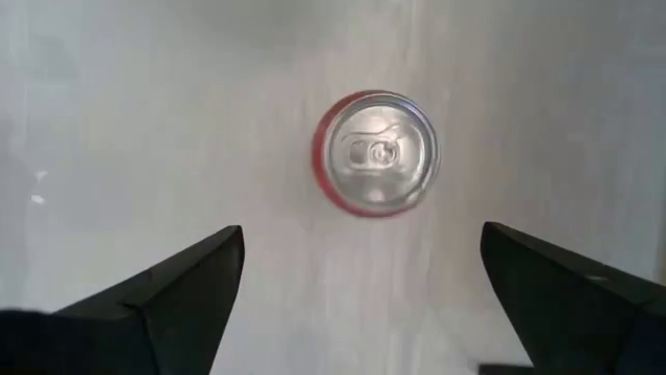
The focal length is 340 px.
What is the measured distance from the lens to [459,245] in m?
0.28

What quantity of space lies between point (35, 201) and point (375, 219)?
0.27 metres

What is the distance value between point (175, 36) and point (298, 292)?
226 mm

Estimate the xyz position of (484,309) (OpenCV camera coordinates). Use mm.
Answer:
(129, 104, 288)

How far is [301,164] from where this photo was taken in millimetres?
272

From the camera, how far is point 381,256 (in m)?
0.28

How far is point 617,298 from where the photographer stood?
2.53 inches

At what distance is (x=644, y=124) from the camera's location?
0.28 m

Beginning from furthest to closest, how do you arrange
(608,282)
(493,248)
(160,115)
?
(160,115) → (493,248) → (608,282)

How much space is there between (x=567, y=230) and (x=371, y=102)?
199 millimetres

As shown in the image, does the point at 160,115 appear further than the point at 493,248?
Yes

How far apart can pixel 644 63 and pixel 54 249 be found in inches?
19.84

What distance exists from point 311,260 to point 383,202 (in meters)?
0.07

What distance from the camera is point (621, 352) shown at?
0.06 meters

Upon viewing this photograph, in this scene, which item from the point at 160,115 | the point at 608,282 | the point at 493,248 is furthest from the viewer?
the point at 160,115

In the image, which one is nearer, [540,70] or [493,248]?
[493,248]

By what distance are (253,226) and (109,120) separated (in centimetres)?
14.0

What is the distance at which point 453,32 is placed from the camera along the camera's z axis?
270mm

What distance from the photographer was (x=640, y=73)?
11.01 inches

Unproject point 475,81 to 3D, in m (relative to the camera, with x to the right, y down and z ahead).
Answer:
(0.116, -0.086, 0.274)

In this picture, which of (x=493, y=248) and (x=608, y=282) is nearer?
(x=608, y=282)

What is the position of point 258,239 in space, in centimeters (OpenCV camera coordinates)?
(-6.1, 4.2, 27.5)

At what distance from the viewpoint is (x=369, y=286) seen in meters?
0.28
